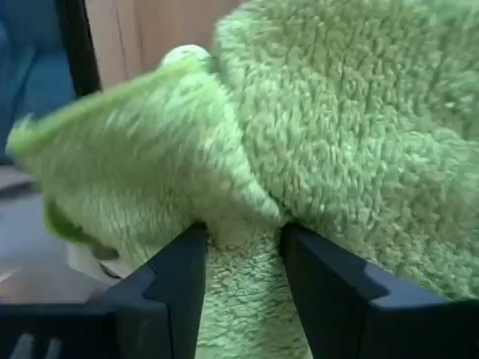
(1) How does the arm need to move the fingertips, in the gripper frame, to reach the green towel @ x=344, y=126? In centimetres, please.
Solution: Should be 2.5 cm to the right, 3.9 cm up and 0.6 cm back.
